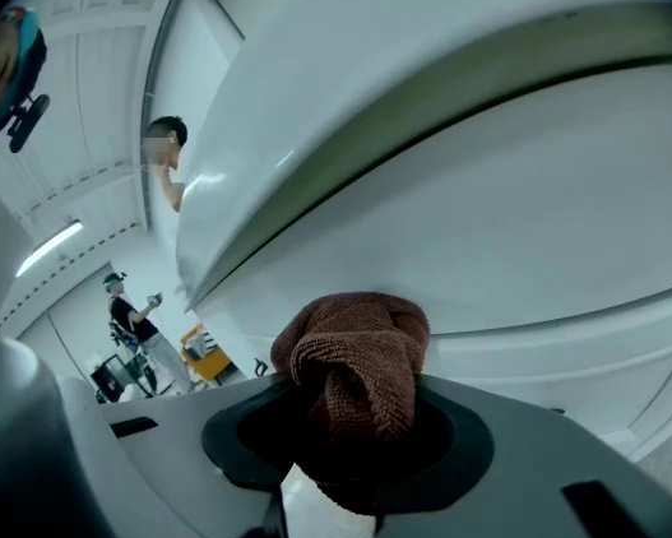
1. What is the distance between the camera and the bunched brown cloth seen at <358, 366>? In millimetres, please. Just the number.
68
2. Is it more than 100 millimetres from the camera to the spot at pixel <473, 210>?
nope
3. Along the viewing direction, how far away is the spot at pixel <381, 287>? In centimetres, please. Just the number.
10.0
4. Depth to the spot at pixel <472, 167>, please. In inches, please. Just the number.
2.1
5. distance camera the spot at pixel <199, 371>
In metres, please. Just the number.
1.365
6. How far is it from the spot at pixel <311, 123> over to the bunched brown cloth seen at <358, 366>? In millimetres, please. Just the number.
79
